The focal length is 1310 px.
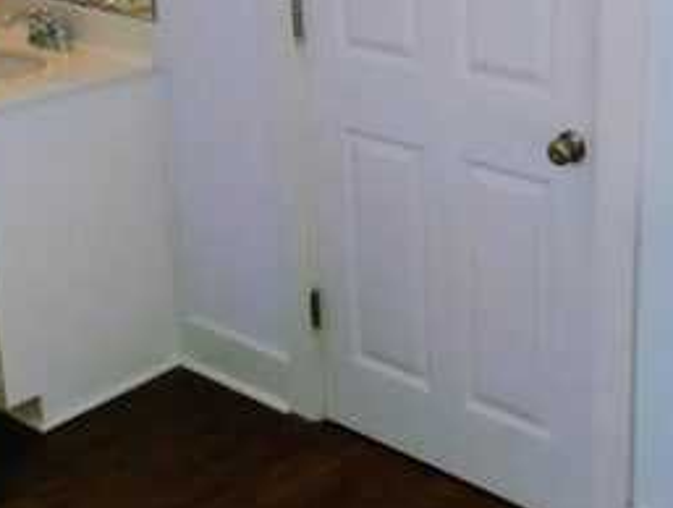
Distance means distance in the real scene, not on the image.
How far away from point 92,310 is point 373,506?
90cm

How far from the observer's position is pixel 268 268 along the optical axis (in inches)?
126

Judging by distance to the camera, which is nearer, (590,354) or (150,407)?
(590,354)

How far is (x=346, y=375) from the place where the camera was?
3.13 m

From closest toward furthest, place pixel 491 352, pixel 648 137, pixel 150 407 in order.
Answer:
pixel 648 137 → pixel 491 352 → pixel 150 407

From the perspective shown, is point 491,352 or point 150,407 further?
point 150,407

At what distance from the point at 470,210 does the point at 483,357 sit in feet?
1.08

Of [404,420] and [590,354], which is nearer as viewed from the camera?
[590,354]

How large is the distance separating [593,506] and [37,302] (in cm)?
138

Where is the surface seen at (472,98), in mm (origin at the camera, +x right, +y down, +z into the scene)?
(269, -308, 2569)

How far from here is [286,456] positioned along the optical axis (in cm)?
311

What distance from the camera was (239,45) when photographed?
3022 millimetres

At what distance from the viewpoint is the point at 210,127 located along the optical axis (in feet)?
10.5

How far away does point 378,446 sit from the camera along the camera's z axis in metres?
3.11

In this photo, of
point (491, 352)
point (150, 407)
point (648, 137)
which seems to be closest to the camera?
point (648, 137)

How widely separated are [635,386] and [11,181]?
1483 millimetres

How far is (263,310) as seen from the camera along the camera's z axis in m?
3.27

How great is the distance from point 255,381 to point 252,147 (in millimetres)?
625

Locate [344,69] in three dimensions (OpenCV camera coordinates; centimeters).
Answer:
(2, -40, 280)

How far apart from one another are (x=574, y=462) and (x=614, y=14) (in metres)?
0.96

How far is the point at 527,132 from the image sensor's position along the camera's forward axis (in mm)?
2498

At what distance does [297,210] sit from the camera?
303 cm

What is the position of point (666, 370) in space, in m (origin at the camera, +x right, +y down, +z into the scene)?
(0.62, 0.22, 2.44)
